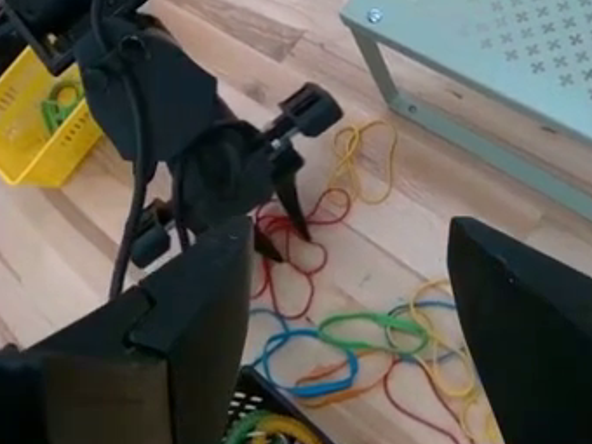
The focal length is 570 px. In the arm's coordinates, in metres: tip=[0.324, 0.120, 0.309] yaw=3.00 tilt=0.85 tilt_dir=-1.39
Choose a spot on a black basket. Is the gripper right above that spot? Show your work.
Black basket: at (256, 394)
Where the gripper would land: (474, 357)
Offset right in the picture ~ -0.142 m
Offset up in the picture ~ -0.023 m
Picture right, in the arm's axes = (cos(yaw), sin(yaw)) = (cos(3.00), sin(3.00)) = (-0.990, 0.141)
Picture up, in the arm's axes = (-sin(yaw), cos(yaw)) = (-0.141, -0.990)
Move = offset right * picture right + offset up * picture up = -0.142 * (-0.990, 0.141) + (-0.023) * (-0.141, -0.990) = (0.144, 0.003) m
Target = tip + move = (0.324, 0.120) + (0.144, 0.003) = (0.468, 0.123) m
Distance to move = sqrt(0.144**2 + 0.003**2) = 0.144 m
Lined up (within 0.02 m)? 0.144 >= 0.02, so no
